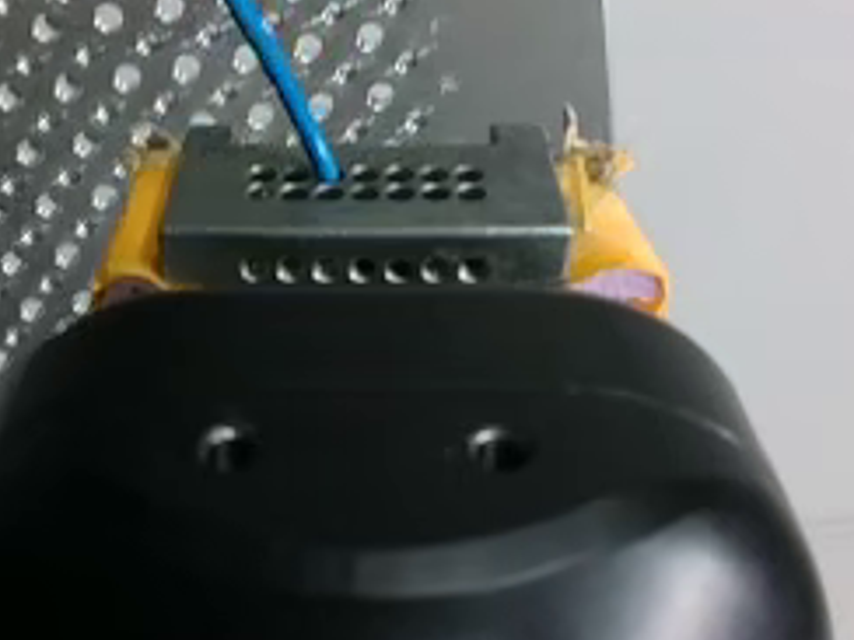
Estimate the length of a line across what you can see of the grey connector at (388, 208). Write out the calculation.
True span ≈ 4.7 cm
Edges: (166, 208), (565, 208)
Apparent span = 565 - 166 = 399 px
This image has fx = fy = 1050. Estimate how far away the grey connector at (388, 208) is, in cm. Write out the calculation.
Depth = focal length × true span / apparent span = 1050 × 4.7 / 399 = 12.4 cm
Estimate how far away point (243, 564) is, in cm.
6.9
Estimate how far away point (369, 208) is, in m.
0.124
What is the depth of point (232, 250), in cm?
12.2
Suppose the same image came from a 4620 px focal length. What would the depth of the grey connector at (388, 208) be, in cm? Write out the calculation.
Depth = focal length × true span / apparent span = 4620 × 4.7 / 399 = 54.4 cm
